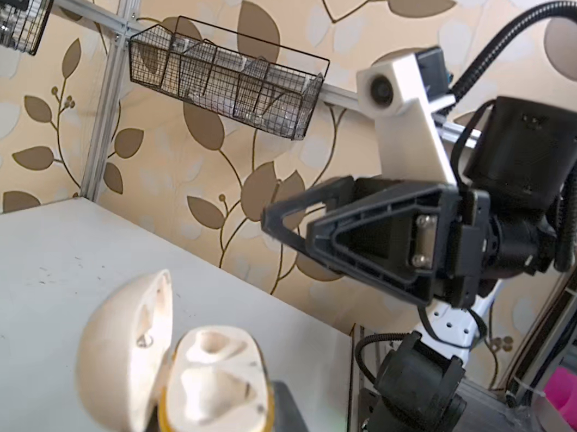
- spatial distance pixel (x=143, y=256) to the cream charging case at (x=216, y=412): 27.6 in
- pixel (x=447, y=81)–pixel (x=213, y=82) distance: 22.9 in
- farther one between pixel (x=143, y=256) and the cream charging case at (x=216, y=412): pixel (x=143, y=256)
